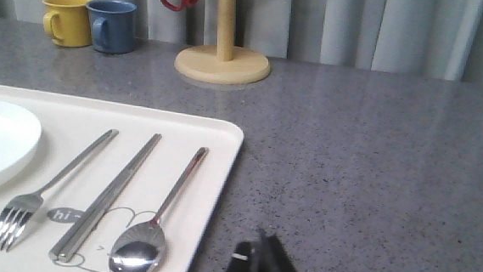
<question>How wide is the blue mug at (112, 16) where the fingers would close on it, in m? No need to be exact.</question>
<answer>Approx. 0.06 metres</answer>
<question>Between the plate at (12, 129) and the blue mug at (112, 16), which is at greater depth?</question>
<answer>The blue mug</answer>
<question>what is distance of the wooden mug tree to the camera
Answer in m. No need to be exact.</question>
<answer>Approx. 0.64 metres</answer>
